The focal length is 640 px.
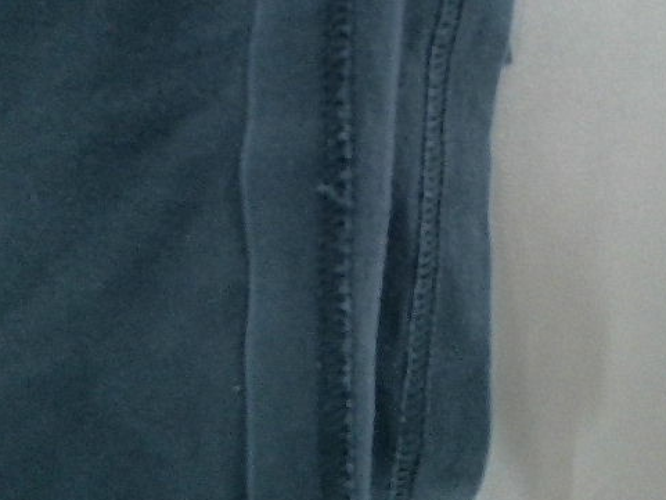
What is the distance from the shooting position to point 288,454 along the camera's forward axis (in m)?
0.14

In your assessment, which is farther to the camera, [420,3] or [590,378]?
[590,378]

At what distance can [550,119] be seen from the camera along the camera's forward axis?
0.15m

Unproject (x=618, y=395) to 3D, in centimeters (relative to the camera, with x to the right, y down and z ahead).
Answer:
(7.3, 3.8, 16.2)

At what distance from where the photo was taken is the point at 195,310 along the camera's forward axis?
0.14 metres

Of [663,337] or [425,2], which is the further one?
[663,337]

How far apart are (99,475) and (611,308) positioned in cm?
12.6

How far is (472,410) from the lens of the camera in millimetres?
146

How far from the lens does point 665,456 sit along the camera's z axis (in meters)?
0.17

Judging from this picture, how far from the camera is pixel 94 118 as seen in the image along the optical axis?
0.14m

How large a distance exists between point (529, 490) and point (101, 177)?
0.421 feet

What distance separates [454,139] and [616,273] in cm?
5.6

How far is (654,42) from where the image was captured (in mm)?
149

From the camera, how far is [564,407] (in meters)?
0.16

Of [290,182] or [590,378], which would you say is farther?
[590,378]

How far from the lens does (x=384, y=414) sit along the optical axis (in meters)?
0.14

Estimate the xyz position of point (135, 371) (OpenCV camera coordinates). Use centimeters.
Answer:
(-4.3, 2.6, 14.3)

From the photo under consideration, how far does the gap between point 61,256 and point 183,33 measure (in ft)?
0.18

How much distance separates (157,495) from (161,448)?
1.1cm

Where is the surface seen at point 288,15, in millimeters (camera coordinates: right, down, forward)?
(-9, -48, 130)

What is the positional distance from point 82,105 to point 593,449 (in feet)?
0.48
